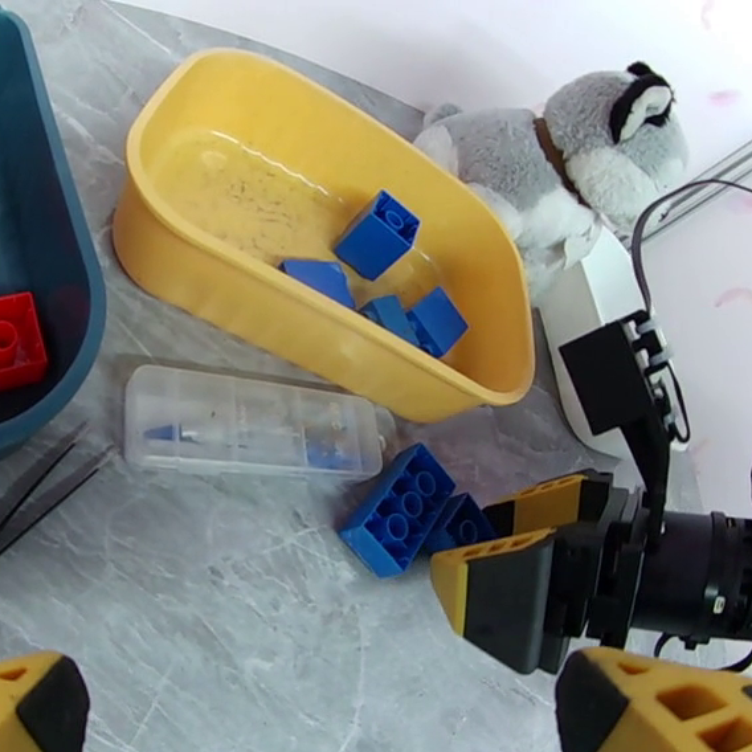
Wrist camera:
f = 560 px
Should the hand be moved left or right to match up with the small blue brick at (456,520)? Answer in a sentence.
To center on the small blue brick at (456,520), the arm must translate right.
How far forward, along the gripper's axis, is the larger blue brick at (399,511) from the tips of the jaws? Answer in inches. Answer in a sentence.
The approach-axis offset between the TCP and the larger blue brick at (399,511) is 6.1 in.
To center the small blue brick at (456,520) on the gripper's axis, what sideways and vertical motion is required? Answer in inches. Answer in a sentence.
To center the small blue brick at (456,520) on the tool axis, the gripper moves 2.7 in right and 3.9 in down.
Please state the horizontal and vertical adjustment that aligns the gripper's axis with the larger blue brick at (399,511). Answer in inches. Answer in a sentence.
The sideways and vertical offset from the gripper's axis to the larger blue brick at (399,511) is 1.3 in right and 3.1 in down.
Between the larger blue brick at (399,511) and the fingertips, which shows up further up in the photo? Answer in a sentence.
The larger blue brick at (399,511) is further up in the photo.
